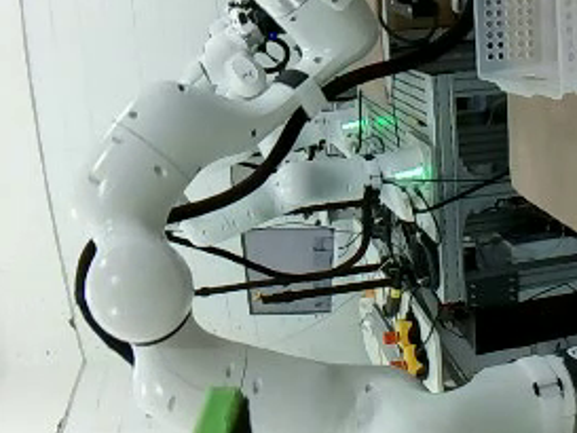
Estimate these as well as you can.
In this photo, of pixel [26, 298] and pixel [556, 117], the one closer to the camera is pixel [556, 117].
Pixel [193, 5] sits 4.44 m from the camera.
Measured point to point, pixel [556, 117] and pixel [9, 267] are 4.32 m apart.
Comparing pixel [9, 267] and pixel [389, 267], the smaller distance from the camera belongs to pixel [389, 267].
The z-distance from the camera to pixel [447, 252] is 1.87 m.
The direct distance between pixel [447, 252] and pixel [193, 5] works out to 3.06 m.
